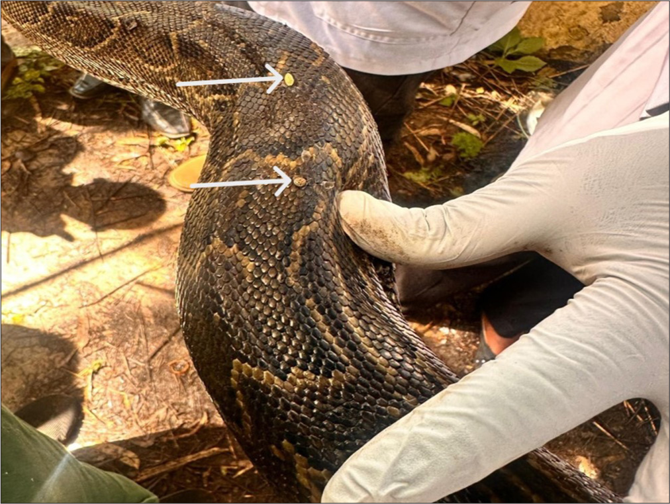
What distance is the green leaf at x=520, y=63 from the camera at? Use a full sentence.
The green leaf at x=520, y=63 lies at roughly 97.2 cm from the camera.
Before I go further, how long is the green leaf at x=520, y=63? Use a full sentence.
Based on the photo, the length of the green leaf at x=520, y=63 is estimated at 6.6 cm.
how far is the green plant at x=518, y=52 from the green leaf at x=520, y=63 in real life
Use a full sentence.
The real-world distance between the green leaf at x=520, y=63 and the green plant at x=518, y=52 is approximately 2.6 cm.
